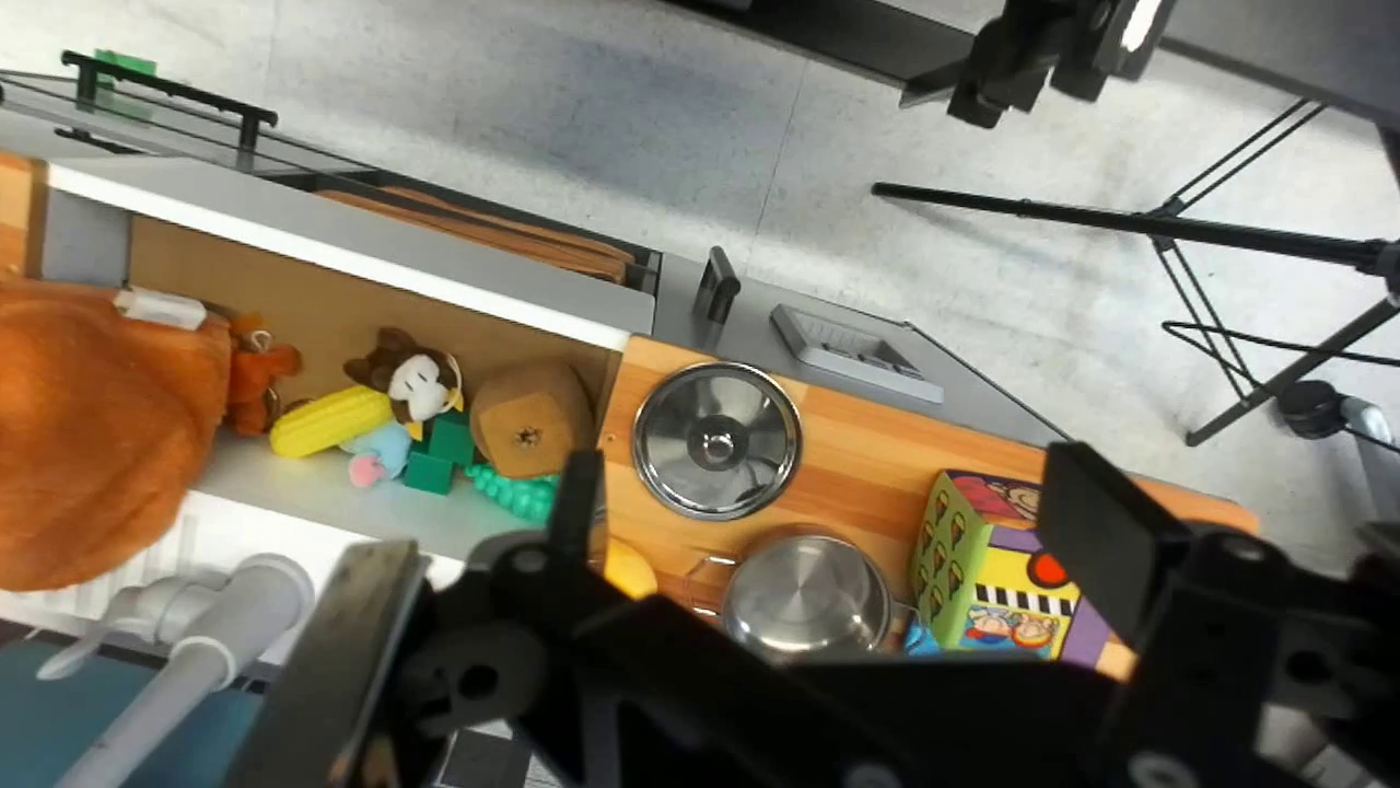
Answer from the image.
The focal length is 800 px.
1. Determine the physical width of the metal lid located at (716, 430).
roughly 0.096 m
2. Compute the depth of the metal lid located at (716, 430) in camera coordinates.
roughly 0.461 m
